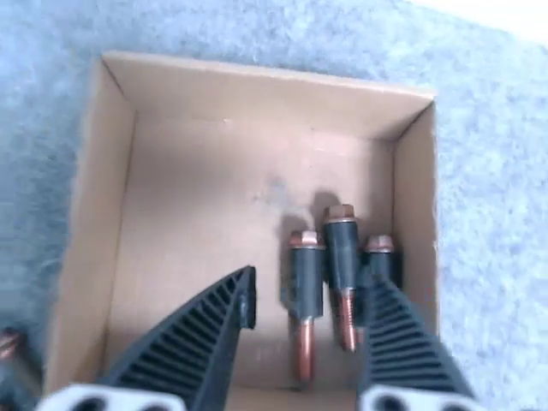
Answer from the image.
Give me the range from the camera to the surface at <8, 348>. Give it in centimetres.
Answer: 18.0
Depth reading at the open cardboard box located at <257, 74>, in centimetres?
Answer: 17.3
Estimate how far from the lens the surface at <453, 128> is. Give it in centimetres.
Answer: 23.4
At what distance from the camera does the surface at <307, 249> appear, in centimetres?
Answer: 19.4
